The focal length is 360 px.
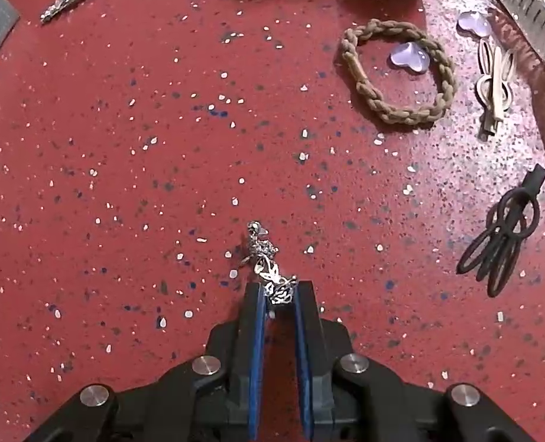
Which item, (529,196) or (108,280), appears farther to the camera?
(108,280)

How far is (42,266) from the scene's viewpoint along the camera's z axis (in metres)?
0.153

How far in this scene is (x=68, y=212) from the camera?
0.158 meters

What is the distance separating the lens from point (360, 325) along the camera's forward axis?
0.408 ft

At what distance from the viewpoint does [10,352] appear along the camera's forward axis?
0.144 meters

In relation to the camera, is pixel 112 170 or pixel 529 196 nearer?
pixel 529 196

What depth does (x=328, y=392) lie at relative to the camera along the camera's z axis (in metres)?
0.073

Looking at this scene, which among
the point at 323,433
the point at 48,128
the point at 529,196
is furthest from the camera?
the point at 48,128

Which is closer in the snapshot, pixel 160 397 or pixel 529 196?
pixel 160 397

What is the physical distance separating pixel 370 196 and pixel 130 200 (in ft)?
0.335

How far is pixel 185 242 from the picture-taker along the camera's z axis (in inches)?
5.65

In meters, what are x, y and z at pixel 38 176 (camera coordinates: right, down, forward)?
(-0.128, -0.023, 0.168)

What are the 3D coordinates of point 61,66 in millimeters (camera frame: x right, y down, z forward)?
(-136, -98, 189)

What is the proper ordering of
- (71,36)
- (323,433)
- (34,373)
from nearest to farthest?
(323,433) → (34,373) → (71,36)

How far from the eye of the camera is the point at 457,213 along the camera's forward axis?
0.420 feet

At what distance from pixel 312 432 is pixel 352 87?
13.5cm

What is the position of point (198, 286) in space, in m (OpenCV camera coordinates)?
(-0.029, 0.026, 0.138)

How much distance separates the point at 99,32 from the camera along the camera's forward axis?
19.1 cm

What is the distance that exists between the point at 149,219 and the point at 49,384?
97mm

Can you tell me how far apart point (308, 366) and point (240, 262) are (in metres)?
0.063

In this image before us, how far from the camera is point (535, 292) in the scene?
114 millimetres

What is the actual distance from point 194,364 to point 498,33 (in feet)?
0.658

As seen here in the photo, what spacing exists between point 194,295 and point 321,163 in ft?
0.237
